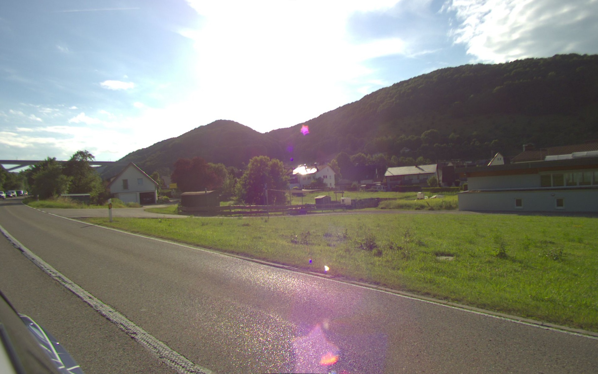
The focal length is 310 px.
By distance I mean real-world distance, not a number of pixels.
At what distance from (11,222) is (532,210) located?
4009 centimetres

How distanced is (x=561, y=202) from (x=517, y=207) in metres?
3.32

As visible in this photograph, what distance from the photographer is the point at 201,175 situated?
224ft

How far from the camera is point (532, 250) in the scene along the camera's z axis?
8.79m

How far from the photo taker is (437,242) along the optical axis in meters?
9.79

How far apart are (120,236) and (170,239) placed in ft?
6.34

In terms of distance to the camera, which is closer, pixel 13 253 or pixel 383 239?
pixel 13 253

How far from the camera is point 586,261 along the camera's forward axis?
24.4 ft

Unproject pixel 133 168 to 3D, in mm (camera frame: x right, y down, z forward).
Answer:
(-33187, -3538, 64185)

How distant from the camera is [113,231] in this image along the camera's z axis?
1161 cm

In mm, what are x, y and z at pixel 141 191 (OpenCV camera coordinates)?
(-31931, 1154, 64733)

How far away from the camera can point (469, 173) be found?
36.3 metres

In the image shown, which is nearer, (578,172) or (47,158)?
(578,172)

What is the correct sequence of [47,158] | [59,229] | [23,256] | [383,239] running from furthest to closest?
[47,158], [59,229], [383,239], [23,256]

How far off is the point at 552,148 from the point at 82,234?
6283 centimetres

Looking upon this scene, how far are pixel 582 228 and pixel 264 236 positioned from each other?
16.2 meters

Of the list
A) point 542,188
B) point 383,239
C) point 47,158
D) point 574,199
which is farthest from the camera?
point 47,158

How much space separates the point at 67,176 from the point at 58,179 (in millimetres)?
3147

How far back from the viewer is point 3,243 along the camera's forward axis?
934cm

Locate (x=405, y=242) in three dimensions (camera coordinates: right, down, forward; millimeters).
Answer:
(3510, 1734, 9797)

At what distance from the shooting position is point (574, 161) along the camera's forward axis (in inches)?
1127

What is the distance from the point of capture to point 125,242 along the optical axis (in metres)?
8.92

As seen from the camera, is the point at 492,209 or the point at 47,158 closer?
the point at 492,209
